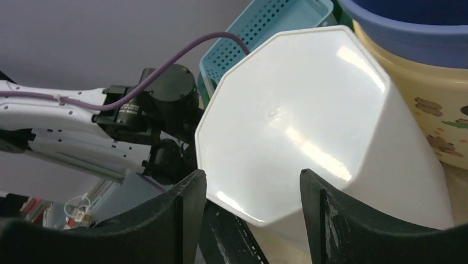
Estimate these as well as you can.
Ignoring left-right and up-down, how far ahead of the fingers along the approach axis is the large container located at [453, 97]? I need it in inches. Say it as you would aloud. three inches
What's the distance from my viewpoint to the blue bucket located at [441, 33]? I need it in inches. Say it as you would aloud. six inches
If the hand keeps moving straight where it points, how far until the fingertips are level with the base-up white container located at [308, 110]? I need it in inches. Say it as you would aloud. two inches
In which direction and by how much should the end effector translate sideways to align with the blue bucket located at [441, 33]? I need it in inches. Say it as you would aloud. right by four inches
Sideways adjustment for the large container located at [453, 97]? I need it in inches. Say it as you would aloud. right by six inches
